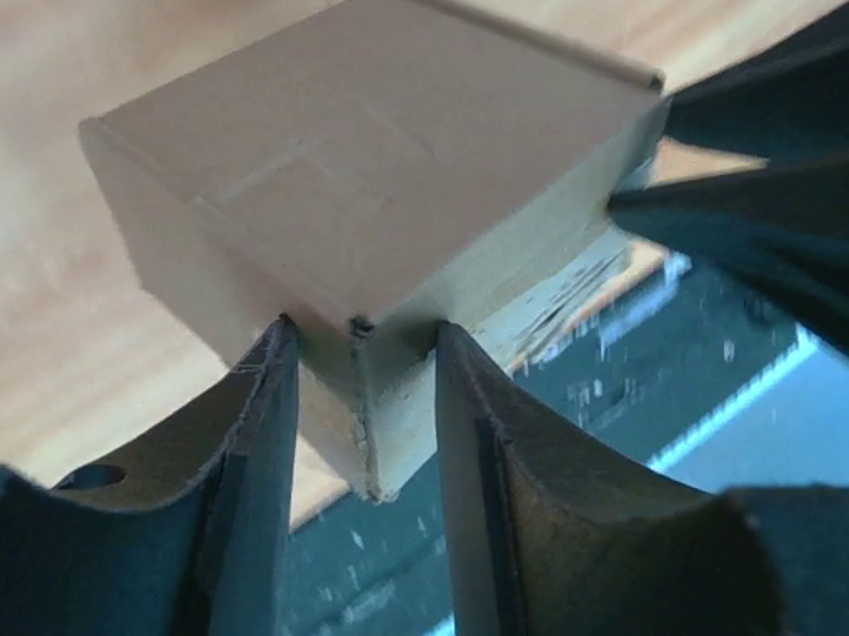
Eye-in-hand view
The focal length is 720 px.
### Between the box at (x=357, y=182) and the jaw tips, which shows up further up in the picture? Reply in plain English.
The box at (x=357, y=182) is further up in the picture.

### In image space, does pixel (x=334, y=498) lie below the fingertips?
Yes.

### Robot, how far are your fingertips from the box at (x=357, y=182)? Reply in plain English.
Measured from the fingertips, the box at (x=357, y=182) is 3.2 centimetres away.

